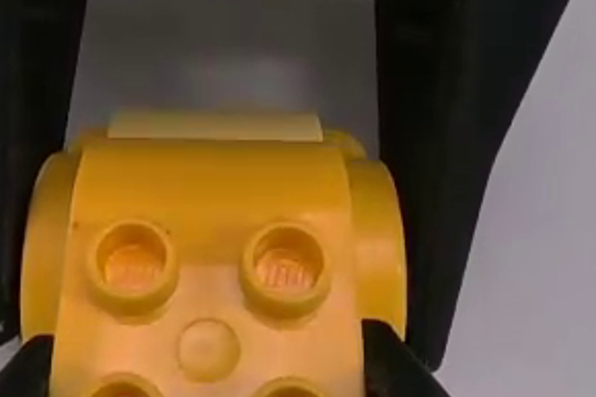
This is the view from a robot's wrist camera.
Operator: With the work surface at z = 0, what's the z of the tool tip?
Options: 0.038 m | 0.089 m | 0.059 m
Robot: 0.038 m
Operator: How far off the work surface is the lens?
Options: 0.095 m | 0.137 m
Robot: 0.137 m
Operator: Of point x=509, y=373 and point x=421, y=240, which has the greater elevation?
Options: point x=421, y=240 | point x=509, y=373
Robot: point x=421, y=240
